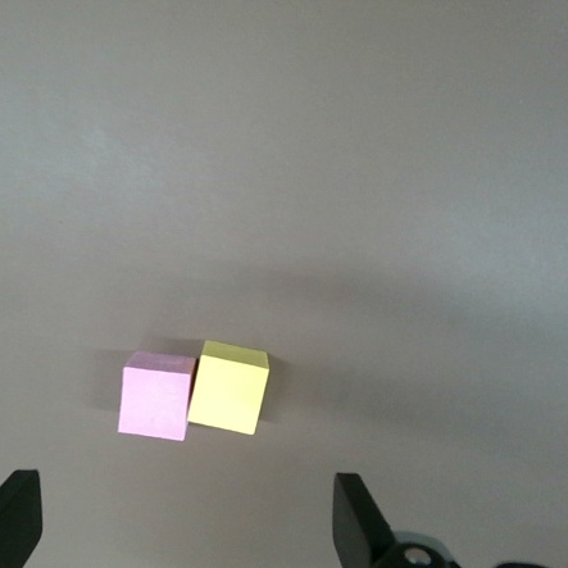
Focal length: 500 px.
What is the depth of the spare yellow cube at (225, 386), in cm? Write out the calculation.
True size ≈ 6.0 cm
Endpoints: (195, 380), (263, 394)
Apparent size = √((263 − 195)² + (394 − 380)²) = 69 px
Distance from the camera = focal length × true size ÷ apparent size = 500 × 6.0 ÷ 69 = 43.5 cm
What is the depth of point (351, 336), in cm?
48.0
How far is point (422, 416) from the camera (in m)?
0.492
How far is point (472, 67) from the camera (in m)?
0.433
